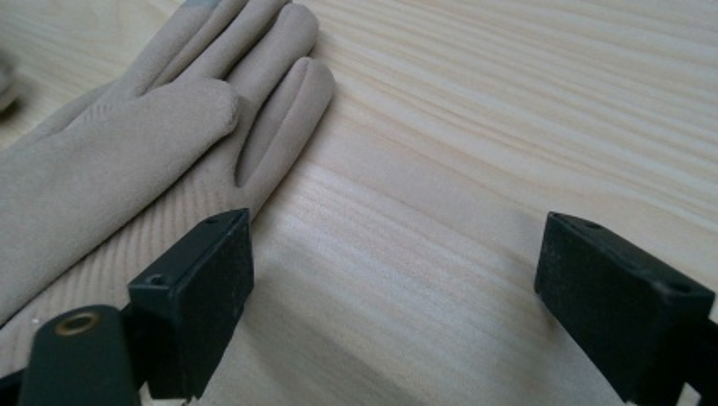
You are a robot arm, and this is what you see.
camera depth of pixel 298,219: 11.4 centimeters
pixel 87,90 z distance from camera: 14.0 centimeters
which nearer pixel 249,21 vs pixel 212,329: pixel 212,329
